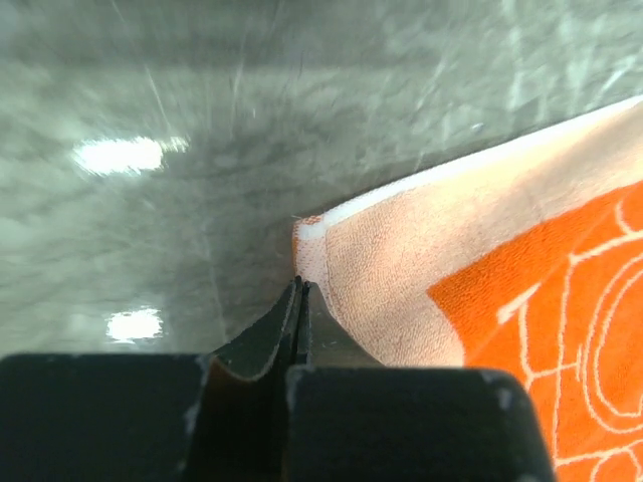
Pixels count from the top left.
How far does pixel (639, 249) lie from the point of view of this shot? Approximately 9.4 in
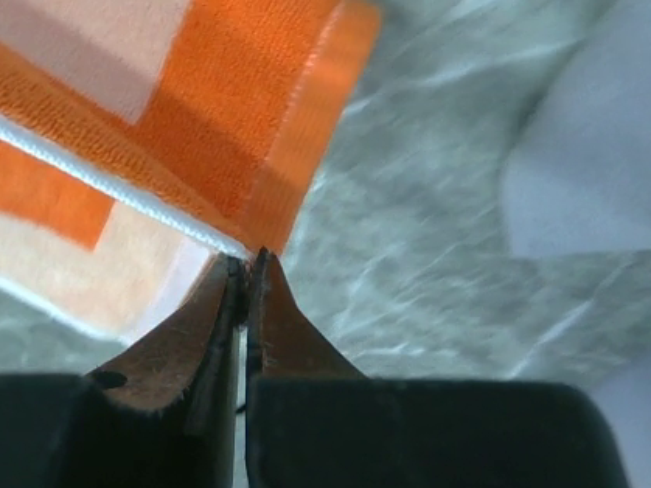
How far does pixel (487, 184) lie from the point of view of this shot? Approximately 9.8 in
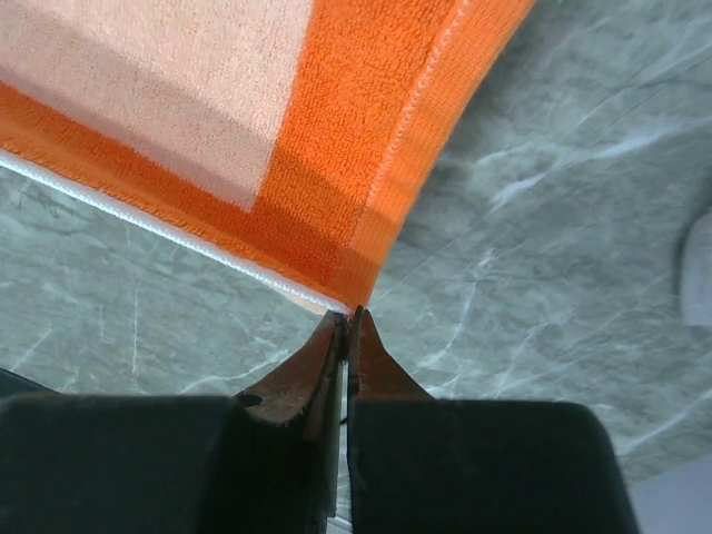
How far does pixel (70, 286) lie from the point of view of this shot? Approximately 10.2 in
